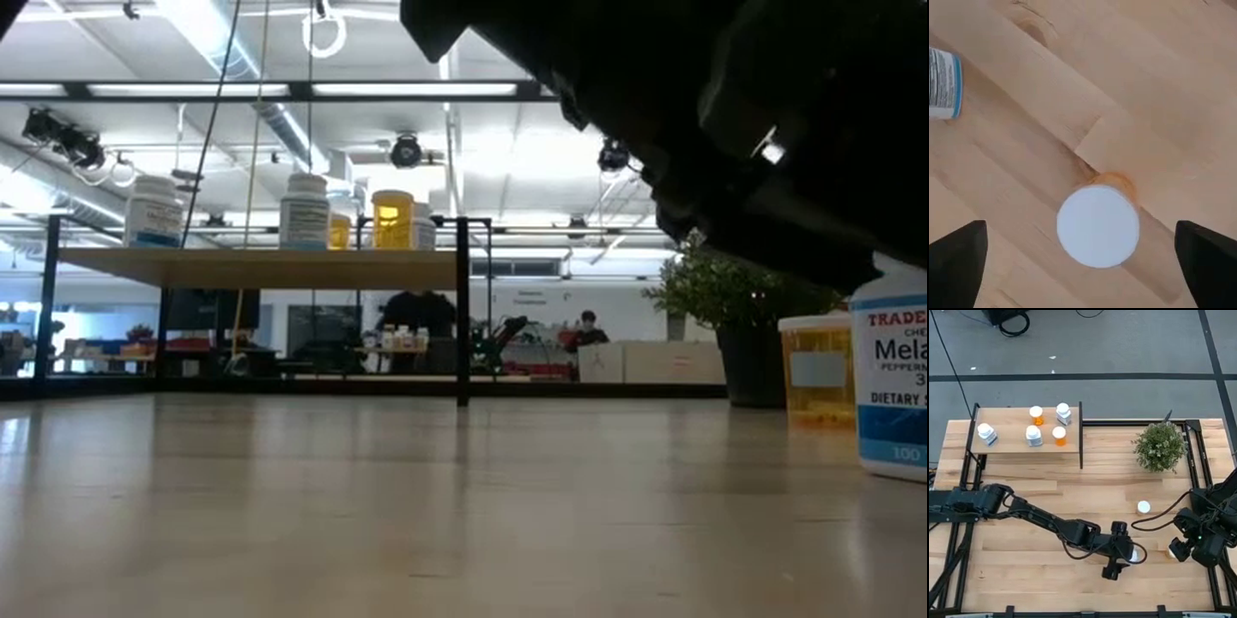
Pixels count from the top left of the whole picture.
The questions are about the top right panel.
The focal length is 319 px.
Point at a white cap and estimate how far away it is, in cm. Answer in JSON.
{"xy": [1098, 225], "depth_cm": 16.8}
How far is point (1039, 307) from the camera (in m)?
0.265
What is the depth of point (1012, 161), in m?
0.246
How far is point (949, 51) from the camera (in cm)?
24.3
